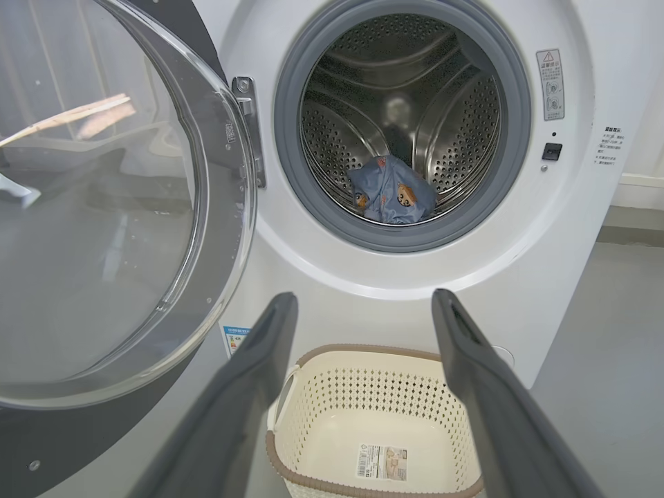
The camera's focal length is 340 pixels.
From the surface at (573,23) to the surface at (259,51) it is 34.2 cm.
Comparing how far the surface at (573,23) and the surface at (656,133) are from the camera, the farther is the surface at (656,133).
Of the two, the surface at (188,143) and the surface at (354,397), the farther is the surface at (354,397).
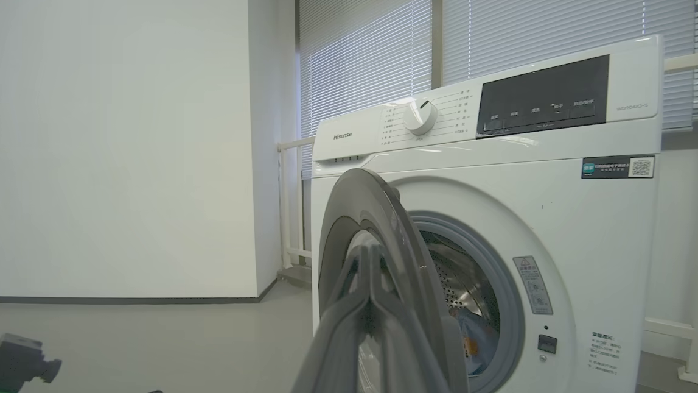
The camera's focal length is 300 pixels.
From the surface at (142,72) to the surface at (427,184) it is 156.2 cm.
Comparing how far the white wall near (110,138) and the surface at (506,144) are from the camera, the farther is the white wall near (110,138).
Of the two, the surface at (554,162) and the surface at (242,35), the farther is the surface at (242,35).
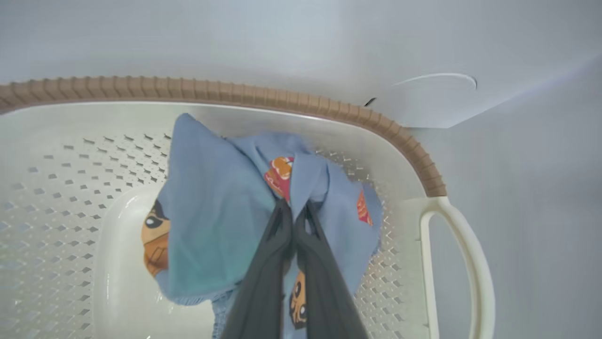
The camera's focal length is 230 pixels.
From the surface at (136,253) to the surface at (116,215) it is 4.3 cm.
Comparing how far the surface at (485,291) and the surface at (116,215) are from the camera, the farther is the surface at (116,215).
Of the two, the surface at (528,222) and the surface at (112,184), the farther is the surface at (528,222).
